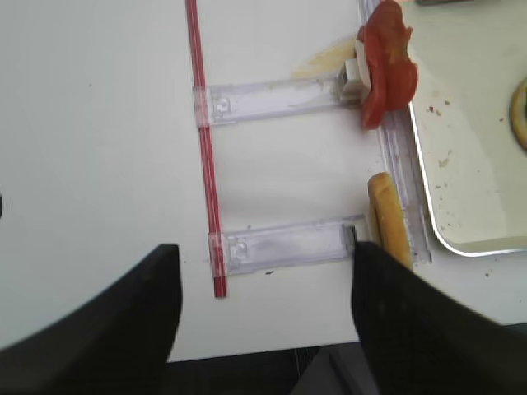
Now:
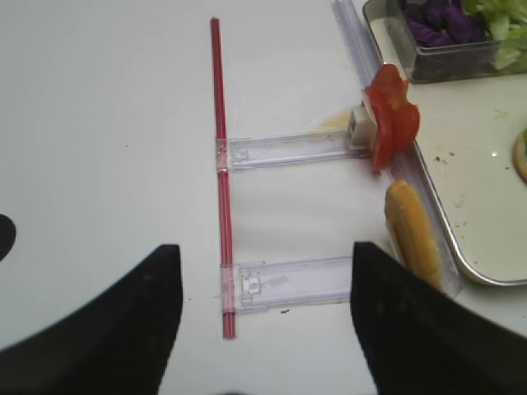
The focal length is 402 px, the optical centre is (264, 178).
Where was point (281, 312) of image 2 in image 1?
[266, 273]
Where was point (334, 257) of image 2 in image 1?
[318, 219]
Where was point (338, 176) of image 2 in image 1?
[326, 131]
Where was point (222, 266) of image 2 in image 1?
[210, 234]
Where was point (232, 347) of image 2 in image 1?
[224, 305]
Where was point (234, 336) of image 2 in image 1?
[225, 296]
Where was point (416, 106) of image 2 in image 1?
[415, 65]
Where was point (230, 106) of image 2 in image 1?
[206, 38]
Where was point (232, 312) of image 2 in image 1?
[222, 276]
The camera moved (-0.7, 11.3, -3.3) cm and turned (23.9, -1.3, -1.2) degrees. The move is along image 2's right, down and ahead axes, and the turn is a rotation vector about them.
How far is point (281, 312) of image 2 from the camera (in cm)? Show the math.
Match in image 1: (266, 273)
Lens distortion: small
With the camera's turn undone = (266, 273) rotated by (-23.9, 1.3, 1.2) degrees = (272, 483)
Parallax in y = 483 - 312 = 171 px
Pixels from centre = 483 - 178 = 305 px
Depth = (focal length * move down - pixels from centre * move ahead) / parallax = (402 * 11.3 - 305 * (-3.3)) / 171 = (4542.6 - (-1006.5)) / 171 = 5549.1 / 171 = 32.5 cm
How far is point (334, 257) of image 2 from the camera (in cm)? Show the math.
Match in image 1: (318, 219)
Lens distortion: small
With the camera's turn undone = (318, 219) rotated by (-23.9, 1.3, 1.2) degrees = (333, 410)
Parallax in y = 410 - 257 = 153 px
Pixels from centre = 410 - 178 = 232 px
Depth = (focal length * move down - pixels from centre * move ahead) / parallax = (402 * 11.3 - 232 * (-3.3)) / 153 = (4542.6 - (-765.6)) / 153 = 5308.2 / 153 = 34.7 cm
